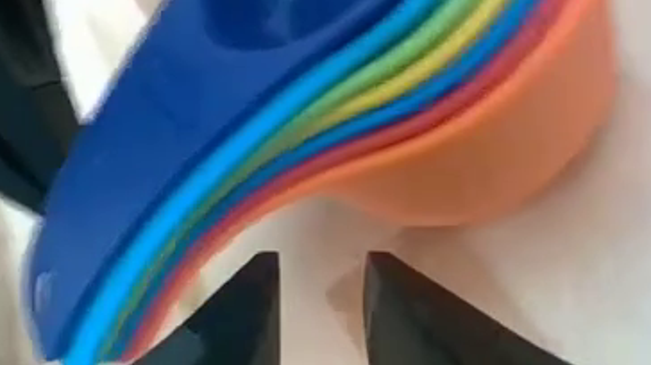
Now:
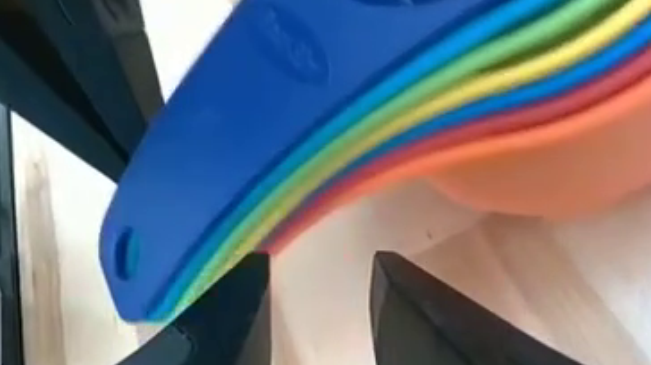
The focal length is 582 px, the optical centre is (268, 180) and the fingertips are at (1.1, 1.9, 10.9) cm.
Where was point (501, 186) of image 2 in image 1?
[409, 198]
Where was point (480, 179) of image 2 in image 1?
[376, 194]
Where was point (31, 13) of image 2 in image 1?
out of view
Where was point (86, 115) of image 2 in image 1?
[7, 159]
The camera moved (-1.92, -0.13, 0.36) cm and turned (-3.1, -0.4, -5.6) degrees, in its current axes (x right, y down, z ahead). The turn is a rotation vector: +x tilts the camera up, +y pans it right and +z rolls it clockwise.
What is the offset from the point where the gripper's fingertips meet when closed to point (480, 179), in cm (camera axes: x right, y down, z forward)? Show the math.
Same point in image 1: (376, 194)
Lens distortion: small
Without the rotation = (376, 194) rotated by (3.1, 0.4, 5.6) degrees = (380, 173)
Disparity in x = 380 − 480 = -100 px
Pixels from centre = 380 − 268 = 112 px
Depth = (focal length × move right − pixels from centre × move ahead) / disparity = (582 × (-1.92) − 112 × 0.36) / (-100) = (-1117.44 − 40.32) / (-100) = -1157.76 / (-100) = 11.6 cm
Right of the camera = (x − centre x) × depth / focal length = (480 − 268) × 11.6 / 582 = 4.2 cm
Down from the camera = (y − centre y) × depth / focal length = (179 − 180) × 11.6 / 582 = 0.0 cm
Offset = (right, down, depth) − fingertips = (4.2, 0.0, 11.6) − (1.1, 1.9, 10.9) = (3.1, -1.9, 0.7) cm
Would closing now pinch that exact spot? maybe
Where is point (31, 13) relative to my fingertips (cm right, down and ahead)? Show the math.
Same point in image 1: out of view, so can't triangulate
Estimated depth ≈ 12.8 cm
Right of the camera = (x − centre x) × depth / focal length = (31 − 268) × 12.8 / 582 = -5.2 cm
Down from the camera = (y − centre y) × depth / focal length = (13 − 180) × 12.8 / 582 = -3.7 cm
Offset = (right, down, depth) − fingertips = (-5.2, -3.7, 12.8) − (1.1, 1.9, 10.9) = (-6.3, -5.6, 1.9) cm
Would closing now pinch that exact spot? no
